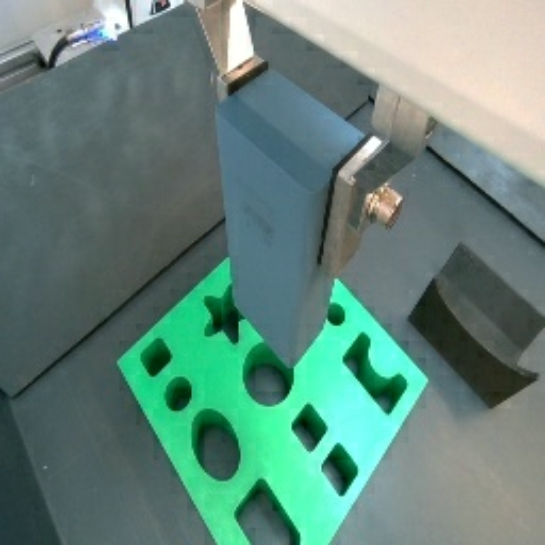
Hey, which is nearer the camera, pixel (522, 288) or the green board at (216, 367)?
Depth-wise, of pixel (522, 288) and the green board at (216, 367), the nearer is the green board at (216, 367).
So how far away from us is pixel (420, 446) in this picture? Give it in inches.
The depth of pixel (420, 446) is 14.6 in.
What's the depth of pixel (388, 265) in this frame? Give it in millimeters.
From where the picture was taken, pixel (388, 265) is about 473 mm away.
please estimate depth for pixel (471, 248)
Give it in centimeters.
Measured from the camera, pixel (471, 248) is 49.2 cm away.
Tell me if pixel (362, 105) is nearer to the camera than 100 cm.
Yes
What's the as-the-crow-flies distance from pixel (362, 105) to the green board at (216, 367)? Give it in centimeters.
The distance from pixel (362, 105) to the green board at (216, 367) is 47.4 cm.
